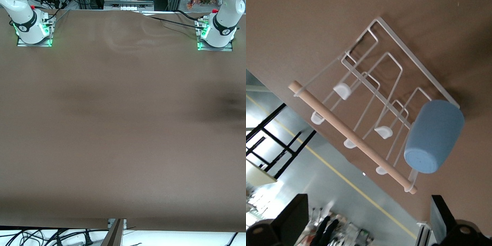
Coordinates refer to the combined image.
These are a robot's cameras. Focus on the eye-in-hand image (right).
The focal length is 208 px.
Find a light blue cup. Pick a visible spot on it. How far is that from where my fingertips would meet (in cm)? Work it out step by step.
Where the fingertips would meet: at (370, 198), depth ≈ 16.4 cm
Light blue cup: at (434, 136), depth ≈ 28.8 cm
Ahead = object depth - fingertip depth = 28.8 - 16.4 = 12.4 cm
Right of the fingertips ≈ 8.0 cm
Down from the fingertips ≈ -3.9 cm
Distance = √(ahead² + right² + down²) = √(12.4² + 8.0² + (-3.9)²) = 15.3 cm
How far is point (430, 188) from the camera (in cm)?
65.2
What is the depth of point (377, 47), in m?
0.377
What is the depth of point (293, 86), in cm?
27.4
